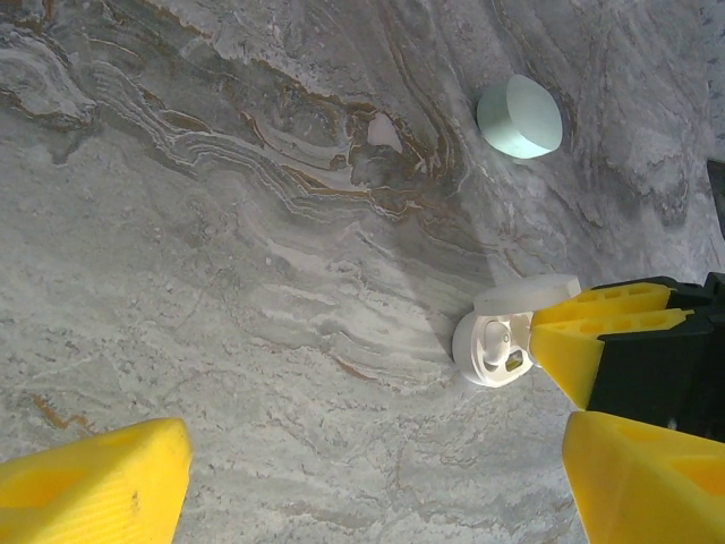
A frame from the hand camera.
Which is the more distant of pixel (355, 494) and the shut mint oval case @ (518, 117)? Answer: The shut mint oval case @ (518, 117).
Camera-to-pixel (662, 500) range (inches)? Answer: 2.5 inches.
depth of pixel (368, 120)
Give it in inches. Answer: 8.3 inches.
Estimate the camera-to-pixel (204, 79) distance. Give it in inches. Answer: 6.4 inches.
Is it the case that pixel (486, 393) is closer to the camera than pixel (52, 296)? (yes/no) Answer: No.
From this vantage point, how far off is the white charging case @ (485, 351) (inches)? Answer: 8.5 inches.
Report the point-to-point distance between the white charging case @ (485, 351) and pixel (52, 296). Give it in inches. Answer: 6.9 inches.
